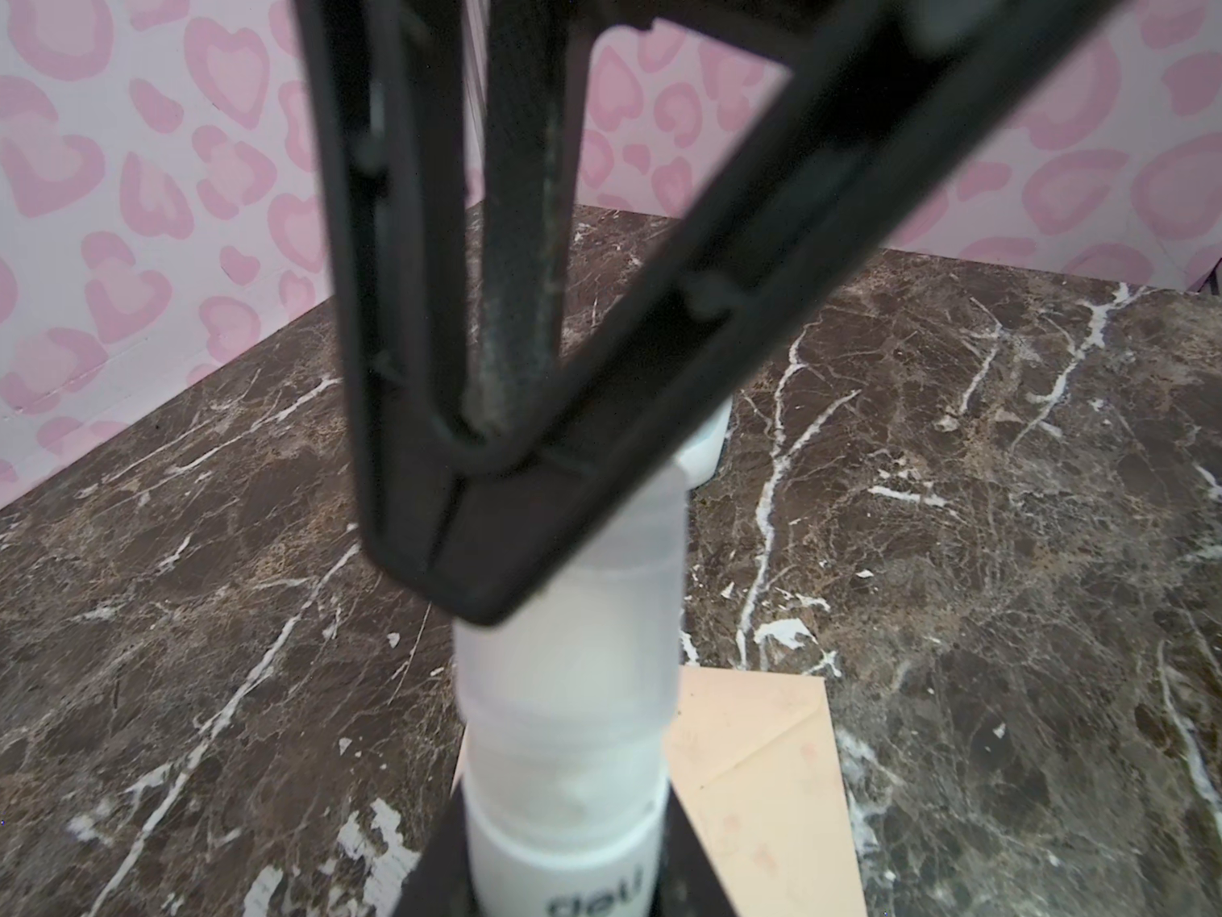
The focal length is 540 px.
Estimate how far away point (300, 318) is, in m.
0.549
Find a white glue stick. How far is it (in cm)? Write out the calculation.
Pixel: (546, 855)
Edge pixels: (459, 707), (670, 719)
Span in pixels = sqrt((670 - 459)**2 + (719 - 707)**2) = 211 px
Physical span ~ 2.3 cm
Depth = focal length * physical span / span in pixels = 540 * 2.3 / 211 = 5.9 cm
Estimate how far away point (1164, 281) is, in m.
0.455
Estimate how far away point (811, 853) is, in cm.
20.4
